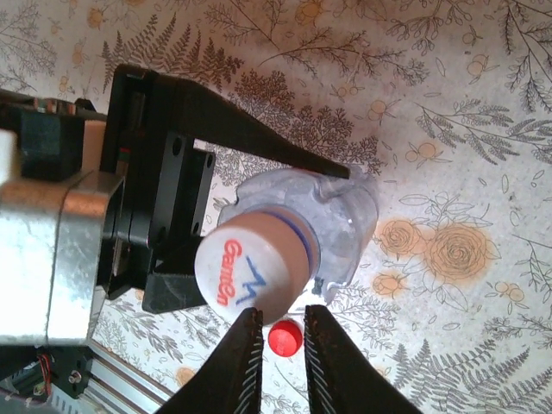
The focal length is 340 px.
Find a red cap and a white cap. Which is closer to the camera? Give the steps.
Red cap: at (285, 335), depth ≈ 29.5 cm
White cap: at (252, 260), depth ≈ 10.3 cm
Depths: 10.3 < 29.5
Answer: white cap
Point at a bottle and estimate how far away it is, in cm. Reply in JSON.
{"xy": [285, 246], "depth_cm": 10.4}
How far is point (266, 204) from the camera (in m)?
0.121
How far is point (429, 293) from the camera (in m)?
0.254
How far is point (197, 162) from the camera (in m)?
0.188
